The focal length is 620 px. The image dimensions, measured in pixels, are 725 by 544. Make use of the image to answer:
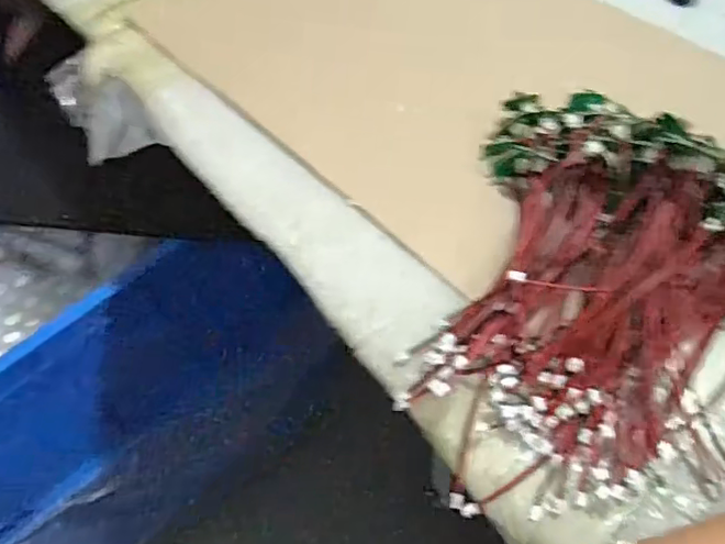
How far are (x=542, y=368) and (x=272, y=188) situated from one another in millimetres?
226

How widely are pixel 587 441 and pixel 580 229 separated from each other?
0.135 metres

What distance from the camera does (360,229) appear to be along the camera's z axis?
17.40 inches

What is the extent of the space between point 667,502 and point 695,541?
4.3cm

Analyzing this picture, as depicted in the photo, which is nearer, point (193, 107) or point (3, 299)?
point (193, 107)

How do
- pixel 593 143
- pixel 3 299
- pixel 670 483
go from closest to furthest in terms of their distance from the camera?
pixel 670 483 < pixel 593 143 < pixel 3 299

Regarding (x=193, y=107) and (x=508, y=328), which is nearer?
(x=508, y=328)

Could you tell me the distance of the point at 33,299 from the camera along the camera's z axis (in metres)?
0.873

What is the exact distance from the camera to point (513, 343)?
36.5 centimetres

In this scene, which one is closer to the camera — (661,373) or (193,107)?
(661,373)

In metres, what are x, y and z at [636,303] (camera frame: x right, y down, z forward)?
(0.156, 0.018, 0.341)

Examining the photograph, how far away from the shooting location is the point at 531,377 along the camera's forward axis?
1.159ft

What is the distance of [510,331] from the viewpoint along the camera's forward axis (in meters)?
0.367

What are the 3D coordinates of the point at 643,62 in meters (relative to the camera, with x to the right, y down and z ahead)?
(0.230, -0.172, 0.472)

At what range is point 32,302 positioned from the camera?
34.28 inches

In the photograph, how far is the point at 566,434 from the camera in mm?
343

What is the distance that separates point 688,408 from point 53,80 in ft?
1.868

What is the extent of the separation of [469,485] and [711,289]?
0.590ft

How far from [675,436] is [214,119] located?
389 millimetres

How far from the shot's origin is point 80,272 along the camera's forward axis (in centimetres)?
90.4

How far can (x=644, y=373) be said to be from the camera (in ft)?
1.125

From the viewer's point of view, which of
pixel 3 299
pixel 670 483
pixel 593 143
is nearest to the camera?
pixel 670 483

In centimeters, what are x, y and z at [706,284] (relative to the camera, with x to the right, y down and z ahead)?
(20.3, 0.8, 34.7)
